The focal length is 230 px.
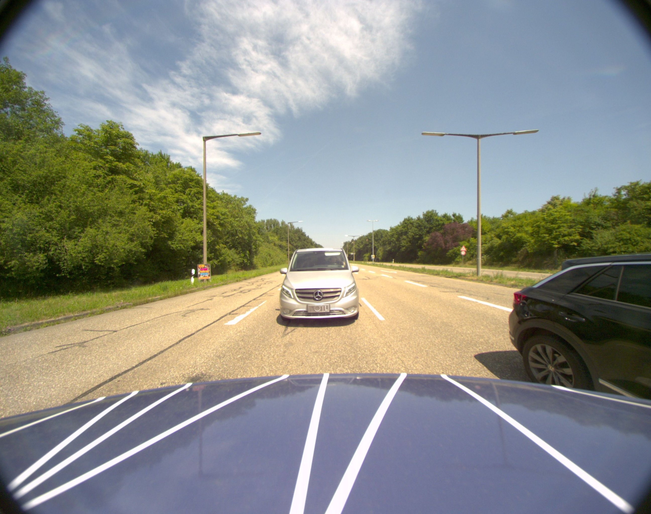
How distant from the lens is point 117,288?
43.6 ft

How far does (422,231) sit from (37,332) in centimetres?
5867

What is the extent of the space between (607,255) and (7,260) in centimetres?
3820

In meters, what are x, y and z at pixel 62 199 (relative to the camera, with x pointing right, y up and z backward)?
(-10.55, 2.38, -9.12)

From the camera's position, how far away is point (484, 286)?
39.1ft

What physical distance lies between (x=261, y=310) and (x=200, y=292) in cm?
594

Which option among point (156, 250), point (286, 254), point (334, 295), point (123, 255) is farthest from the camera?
point (286, 254)

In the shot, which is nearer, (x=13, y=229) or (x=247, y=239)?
(x=13, y=229)

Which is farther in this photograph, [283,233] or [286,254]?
[283,233]

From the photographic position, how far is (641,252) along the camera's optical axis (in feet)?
60.0

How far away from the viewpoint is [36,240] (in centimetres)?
873

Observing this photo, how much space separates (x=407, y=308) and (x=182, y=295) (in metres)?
9.35

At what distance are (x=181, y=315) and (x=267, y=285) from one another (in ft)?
25.2

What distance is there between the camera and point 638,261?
18180 mm

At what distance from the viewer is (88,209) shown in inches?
388

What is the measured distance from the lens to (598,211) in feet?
76.5

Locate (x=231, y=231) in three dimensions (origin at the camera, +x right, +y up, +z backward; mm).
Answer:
(-12720, 3816, -30573)

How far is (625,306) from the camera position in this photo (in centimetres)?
178

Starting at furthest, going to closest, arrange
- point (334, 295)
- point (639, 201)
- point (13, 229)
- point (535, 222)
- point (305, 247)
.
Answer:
point (305, 247) → point (535, 222) → point (639, 201) → point (13, 229) → point (334, 295)

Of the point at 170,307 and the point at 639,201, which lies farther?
the point at 639,201

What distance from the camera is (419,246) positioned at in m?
61.2

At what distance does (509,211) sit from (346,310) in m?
56.0

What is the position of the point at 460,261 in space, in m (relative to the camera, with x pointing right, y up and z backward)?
(23.49, -0.41, -39.99)
